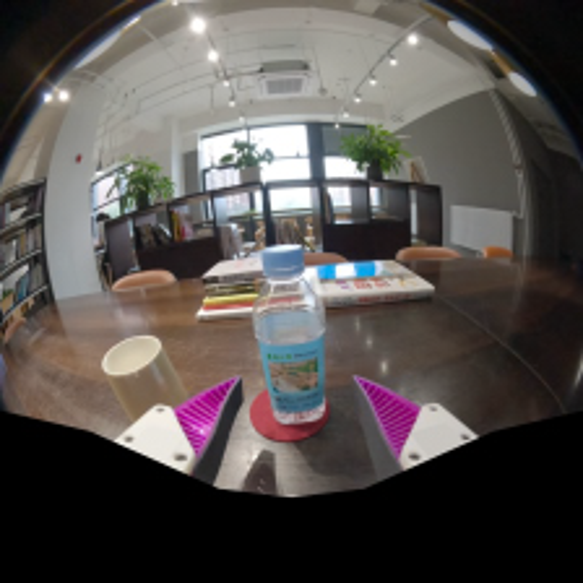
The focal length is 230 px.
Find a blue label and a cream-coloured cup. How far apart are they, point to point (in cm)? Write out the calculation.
Blue label: pixel (295, 373), depth ≈ 18.0 cm
Cream-coloured cup: pixel (139, 370), depth ≈ 16.9 cm
Difference across the image ≈ 14.7 cm
Depth difference = 18.0 − 16.9 = 1.1 cm
Total distance = √(difference across the image² + depth difference²) = √(14.7² + 1.1²) = 14.7 cm
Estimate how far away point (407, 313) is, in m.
0.418
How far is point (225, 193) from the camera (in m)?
1.577
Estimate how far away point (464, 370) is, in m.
0.230
